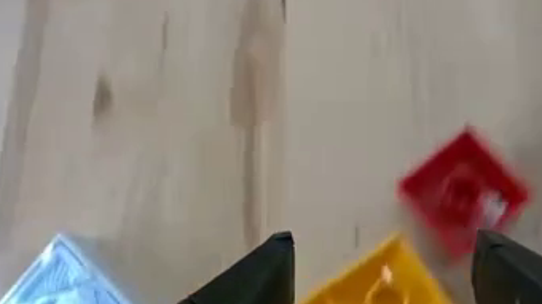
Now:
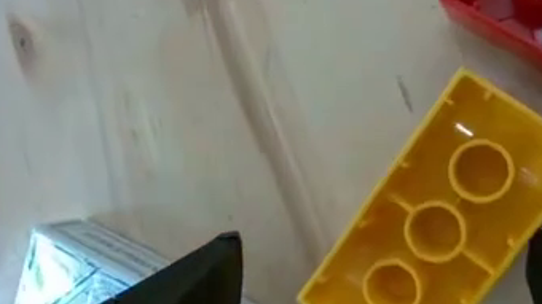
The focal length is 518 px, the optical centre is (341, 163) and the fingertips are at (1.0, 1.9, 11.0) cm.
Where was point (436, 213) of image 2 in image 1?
out of view
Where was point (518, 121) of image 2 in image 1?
[421, 279]
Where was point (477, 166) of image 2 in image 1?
[385, 300]
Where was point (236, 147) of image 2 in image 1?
[228, 226]
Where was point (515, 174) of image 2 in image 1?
out of view
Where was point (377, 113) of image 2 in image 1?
[334, 242]
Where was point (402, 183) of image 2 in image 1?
[336, 293]
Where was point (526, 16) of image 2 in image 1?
[445, 216]
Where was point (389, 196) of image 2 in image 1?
[325, 299]
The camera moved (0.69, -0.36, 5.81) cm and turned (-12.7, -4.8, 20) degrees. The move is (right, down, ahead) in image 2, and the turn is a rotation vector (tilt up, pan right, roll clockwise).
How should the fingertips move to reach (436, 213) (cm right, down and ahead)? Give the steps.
In image 1: out of view, so can't triangulate
Depth ≈ 10.8 cm
Right of the camera = (x - centre x) * depth / focal length = (436 - 341) * 10.8 / 518 = 2.0 cm
Down from the camera = (y - centre y) * depth / focal length = (213 - 163) * 10.8 / 518 = 1.0 cm
Offset = (right, down, depth) - fingertips = (2.0, 1.0, 10.8) - (1.0, 1.9, 11.0) = (1.0, -0.9, -0.2) cm
If I closed now, would that point be between the fingertips? yes
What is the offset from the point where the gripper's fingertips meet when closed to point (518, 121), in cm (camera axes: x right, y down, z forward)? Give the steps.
In image 1: (421, 279)
Lens distortion: small
With the camera's turn undone = (421, 279) rotated by (12.7, 4.8, -20) degrees = (479, 124)
Disparity in x = 479 - 518 = -39 px
Pixels from centre = 479 - 341 = 138 px
Depth = (focal length * move right - pixels from centre * move ahead) / disparity = (518 * 0.69 - 138 * 5.81) / (-39) = (357.42 - 801.78) / (-39) = -444.36 / (-39) = 11.4 cm
Right of the camera = (x - centre x) * depth / focal length = (518 - 341) * 11.4 / 518 = 3.9 cm
Down from the camera = (y - centre y) * depth / focal length = (121 - 163) * 11.4 / 518 = -0.9 cm
Offset = (right, down, depth) - fingertips = (3.9, -0.9, 11.4) - (1.0, 1.9, 11.0) = (2.9, -2.8, 0.4) cm
If I closed now, would that point be between the fingertips? no
